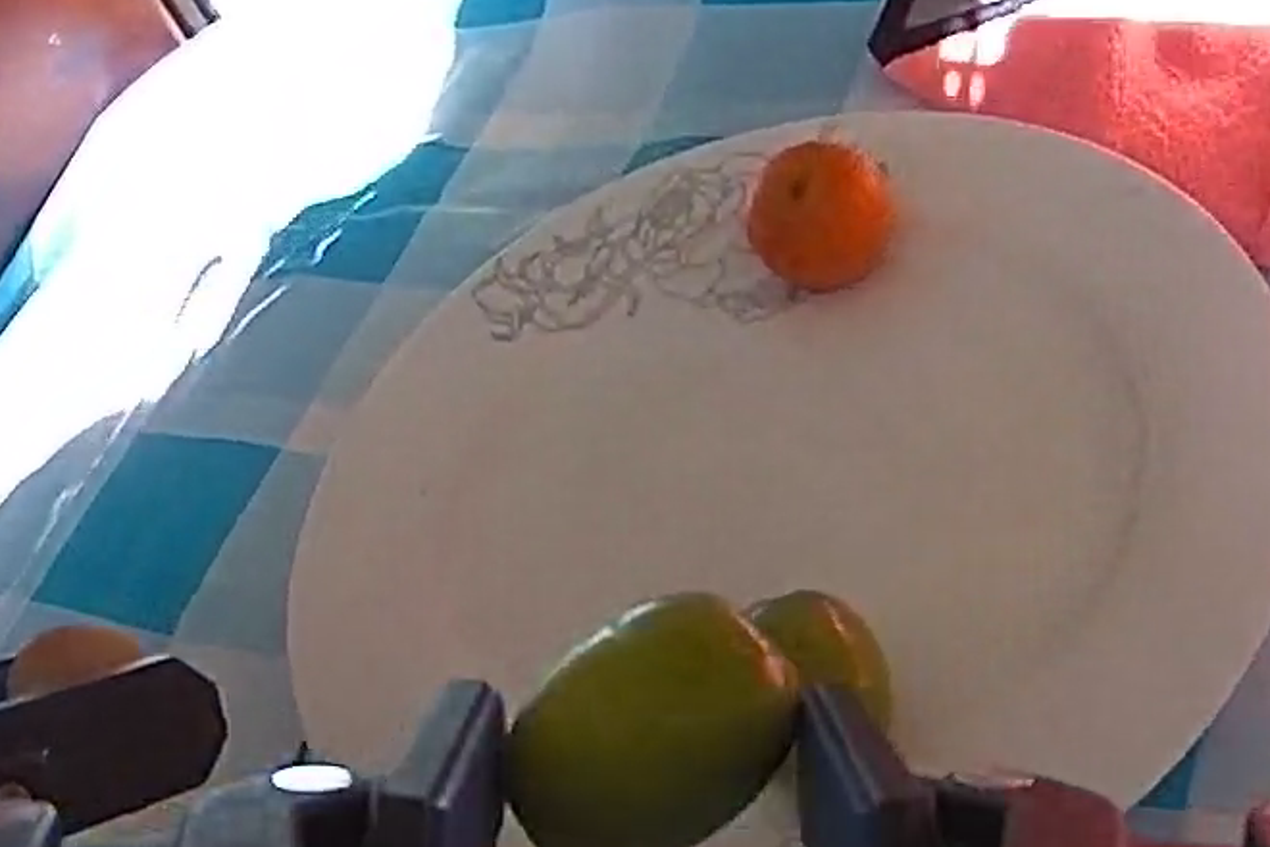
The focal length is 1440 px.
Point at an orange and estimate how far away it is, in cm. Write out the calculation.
Position in the image: (816, 210)
Endpoints: (788, 282), (855, 149)
Size in pixels = sqrt((855 - 788)^2 + (282 - 149)^2) = 149 px
Real size ≈ 3.2 cm
Depth = focal length * real size / size in pixels = 1440 * 3.2 / 149 = 30.9 cm
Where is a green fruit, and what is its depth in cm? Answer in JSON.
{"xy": [657, 722], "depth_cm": 13.6}
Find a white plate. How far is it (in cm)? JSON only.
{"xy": [1030, 445], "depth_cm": 26.4}
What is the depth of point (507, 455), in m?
0.312
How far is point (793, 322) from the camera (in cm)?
31.0
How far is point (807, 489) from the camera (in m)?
0.279
